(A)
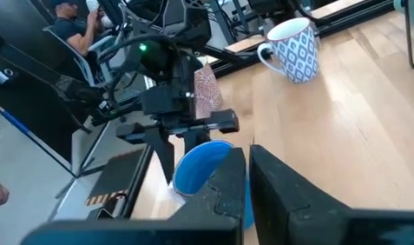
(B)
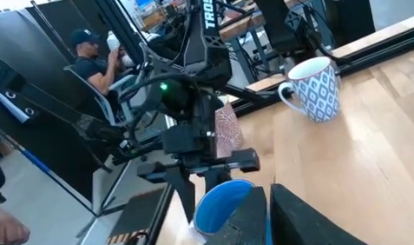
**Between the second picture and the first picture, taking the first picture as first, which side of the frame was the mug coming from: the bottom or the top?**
The top

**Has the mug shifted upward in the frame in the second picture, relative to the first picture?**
No

